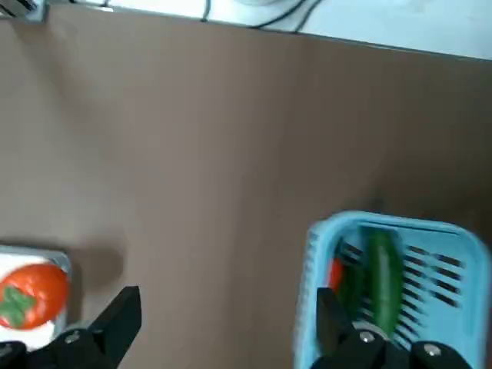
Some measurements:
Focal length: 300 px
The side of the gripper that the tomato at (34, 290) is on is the left.
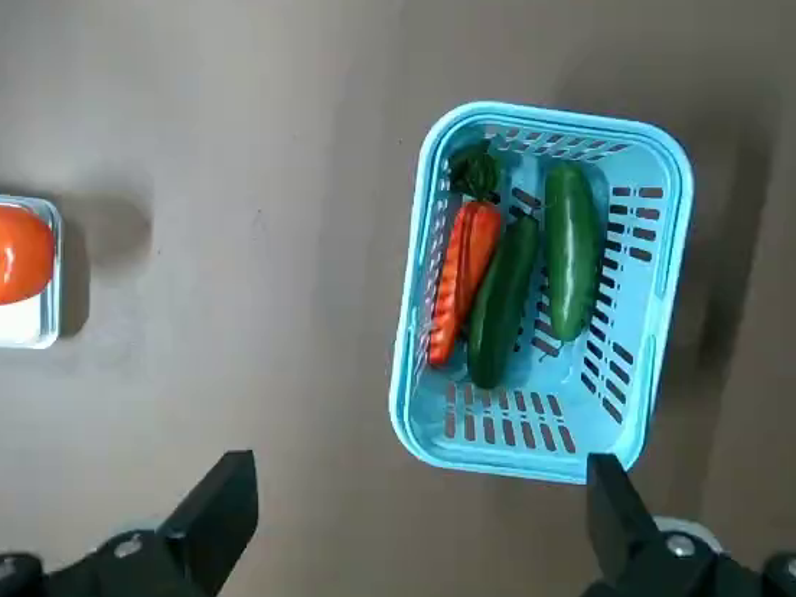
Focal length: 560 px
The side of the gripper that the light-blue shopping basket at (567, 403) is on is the right.
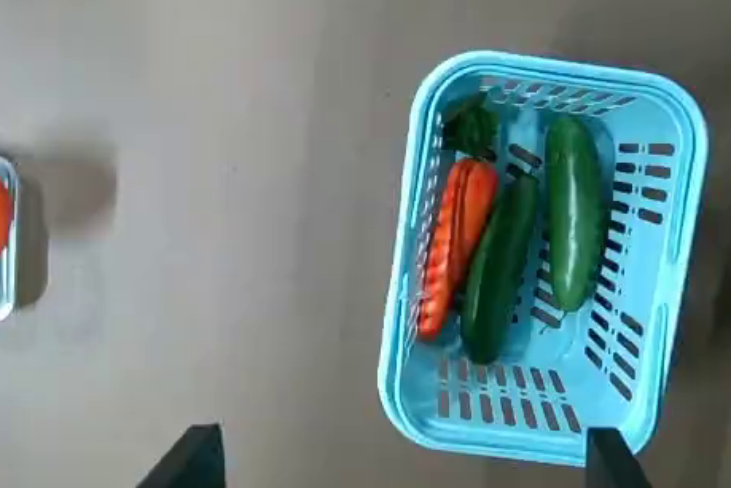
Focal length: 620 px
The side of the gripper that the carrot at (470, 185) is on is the right.
